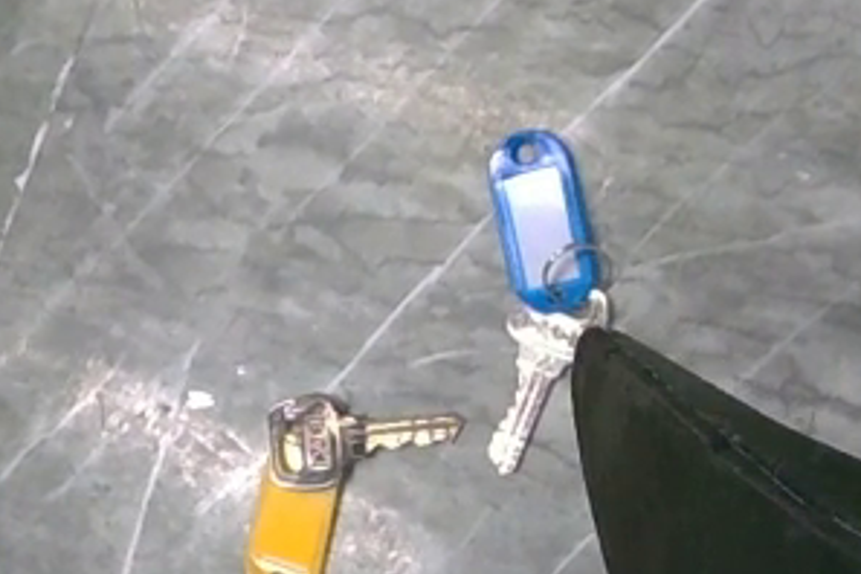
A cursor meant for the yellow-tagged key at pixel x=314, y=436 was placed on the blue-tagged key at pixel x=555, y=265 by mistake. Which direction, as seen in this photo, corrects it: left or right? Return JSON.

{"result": "left"}

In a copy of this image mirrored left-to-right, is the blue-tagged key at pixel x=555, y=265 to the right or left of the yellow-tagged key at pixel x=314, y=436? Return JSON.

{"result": "left"}

